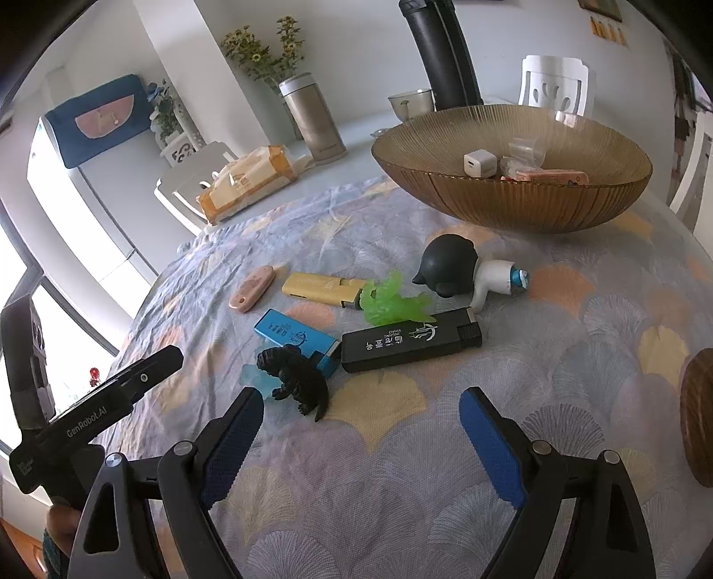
1. For a two-finger grasp, how wide is the black lighter? (in centimetres) Digits only.
2.4
2. Which of the green toy or the white charger cube is the shorter distance from the camera?
green toy
3. Before I go further, how long is the black lighter? (in centimetres) Digits only.
8.1
4. depth from camera for the black lighter
(in centimetres) Digits only.
15.2
5. Please tell me the depth of the ribbed amber bowl as seen from the camera. (in centimetres) Digits only.
13.0
6. Please estimate how far the green toy located at (392, 303) lies from the ribbed amber bowl located at (513, 205). (in centimetres) Digits only.
9.2
